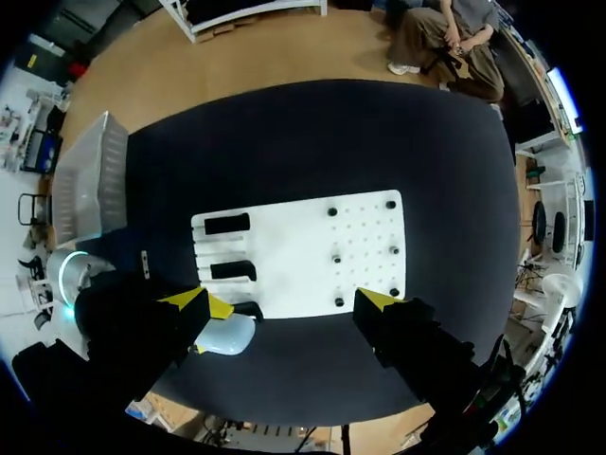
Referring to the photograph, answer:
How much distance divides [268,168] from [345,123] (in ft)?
0.42

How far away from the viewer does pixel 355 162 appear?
9.97 inches

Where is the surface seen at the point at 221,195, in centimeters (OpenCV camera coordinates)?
(-9.8, -3.7, 27.2)

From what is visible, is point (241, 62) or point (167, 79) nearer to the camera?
point (241, 62)

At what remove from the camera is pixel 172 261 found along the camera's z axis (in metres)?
0.28

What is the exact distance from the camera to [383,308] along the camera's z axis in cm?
7.2

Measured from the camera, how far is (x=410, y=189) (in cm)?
24.5

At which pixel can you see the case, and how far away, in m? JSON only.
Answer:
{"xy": [228, 336], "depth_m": 0.136}

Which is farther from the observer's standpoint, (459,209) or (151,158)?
(151,158)

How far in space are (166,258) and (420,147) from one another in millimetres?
440

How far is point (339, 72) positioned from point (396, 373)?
1411 millimetres

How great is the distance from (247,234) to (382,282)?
0.639 feet

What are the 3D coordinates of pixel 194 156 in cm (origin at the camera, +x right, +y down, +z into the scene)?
(-14.9, -10.1, 27.7)

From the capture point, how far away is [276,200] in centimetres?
26.4

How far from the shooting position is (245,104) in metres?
0.27

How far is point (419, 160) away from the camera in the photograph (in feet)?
0.79

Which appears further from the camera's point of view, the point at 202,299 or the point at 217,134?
the point at 217,134

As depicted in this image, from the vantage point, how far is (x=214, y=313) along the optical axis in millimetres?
151
